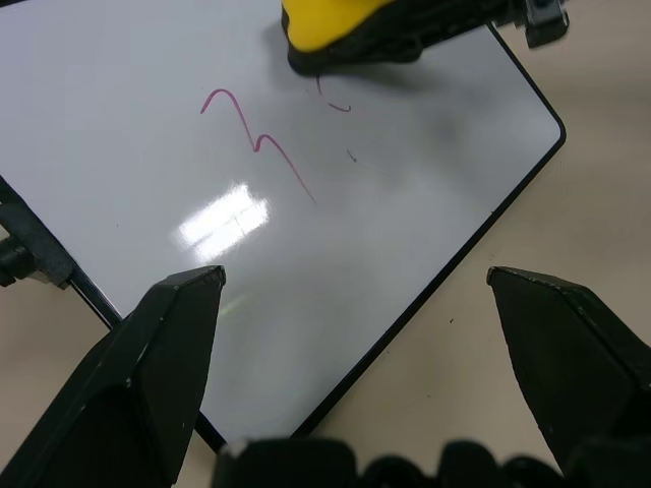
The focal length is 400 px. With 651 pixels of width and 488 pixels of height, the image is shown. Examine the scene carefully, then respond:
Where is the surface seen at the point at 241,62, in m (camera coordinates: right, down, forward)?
(-0.039, -0.084, 0.182)

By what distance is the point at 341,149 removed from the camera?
0.192 metres

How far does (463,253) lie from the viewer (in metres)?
0.206

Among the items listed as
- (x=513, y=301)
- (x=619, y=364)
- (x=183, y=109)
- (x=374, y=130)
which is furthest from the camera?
(x=374, y=130)

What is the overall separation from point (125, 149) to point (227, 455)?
13.6cm

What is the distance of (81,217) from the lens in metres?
0.141

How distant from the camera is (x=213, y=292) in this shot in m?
0.098

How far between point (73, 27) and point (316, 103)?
0.103 metres

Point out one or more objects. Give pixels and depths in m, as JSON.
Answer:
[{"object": "drawings", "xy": [258, 143], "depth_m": 0.175}]

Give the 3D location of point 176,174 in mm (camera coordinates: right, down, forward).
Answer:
(-59, -28, 157)

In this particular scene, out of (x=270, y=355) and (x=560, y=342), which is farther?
(x=270, y=355)

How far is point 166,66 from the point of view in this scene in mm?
167

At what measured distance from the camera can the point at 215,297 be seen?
0.100 meters

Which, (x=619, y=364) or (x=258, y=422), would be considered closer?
(x=619, y=364)

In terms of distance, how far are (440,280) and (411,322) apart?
0.028m

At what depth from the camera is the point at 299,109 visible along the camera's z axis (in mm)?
189

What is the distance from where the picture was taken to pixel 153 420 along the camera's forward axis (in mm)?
63

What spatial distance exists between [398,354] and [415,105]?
0.438 feet
